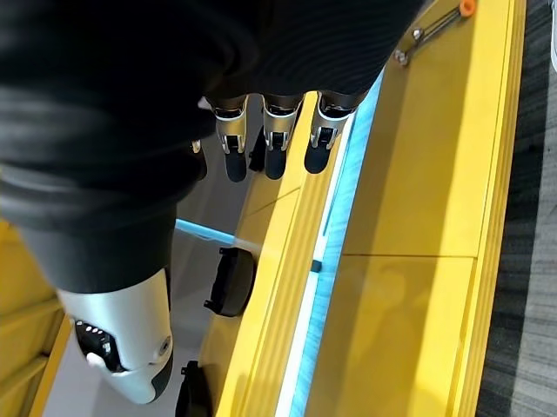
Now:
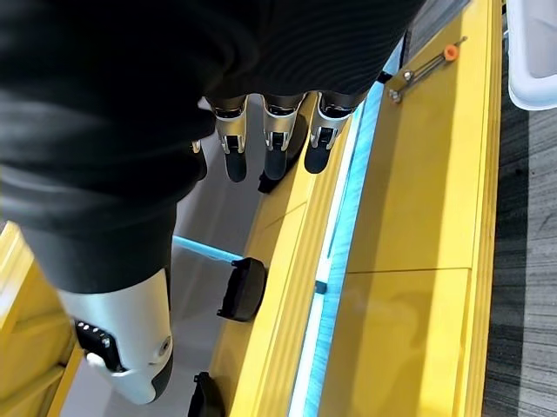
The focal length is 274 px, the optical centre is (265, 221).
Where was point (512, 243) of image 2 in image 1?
[519, 227]
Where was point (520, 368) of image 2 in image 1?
[516, 358]
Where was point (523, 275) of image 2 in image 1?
[528, 262]
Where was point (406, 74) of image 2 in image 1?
[416, 32]
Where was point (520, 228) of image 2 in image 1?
[529, 210]
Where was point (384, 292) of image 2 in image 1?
[380, 277]
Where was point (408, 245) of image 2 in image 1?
[408, 228]
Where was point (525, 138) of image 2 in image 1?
[543, 109]
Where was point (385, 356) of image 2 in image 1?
[379, 343]
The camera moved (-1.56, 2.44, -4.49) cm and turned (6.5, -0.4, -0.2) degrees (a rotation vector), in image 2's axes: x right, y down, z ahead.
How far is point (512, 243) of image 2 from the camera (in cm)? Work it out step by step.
In image 1: (519, 227)
Lens distortion: small
Corrected for the turn = (519, 227) rotated by (-6.5, 0.4, 0.2) degrees = (525, 259)
Shift in y = 259 - 243 = 16 px
Pixels from centre = 259 - 221 = 38 px
Depth = (focal length * move down - pixels from centre * move ahead) / shift = (274 * 2.44 - 38 * (-4.49)) / 16 = (668.56 - (-170.62)) / 16 = 839.18 / 16 = 52.4 cm
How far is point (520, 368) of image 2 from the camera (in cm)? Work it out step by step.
In image 1: (516, 358)
Lens distortion: small
Corrected for the turn = (516, 358) rotated by (-6.5, 0.4, 0.2) degrees = (536, 401)
Shift in y = 401 - 368 = 33 px
Pixels from centre = 401 - 221 = 180 px
Depth = (focal length * move down - pixels from centre * move ahead) / shift = (274 * 2.44 - 180 * (-4.49)) / 33 = (668.56 - (-808.2)) / 33 = 1476.76 / 33 = 44.8 cm
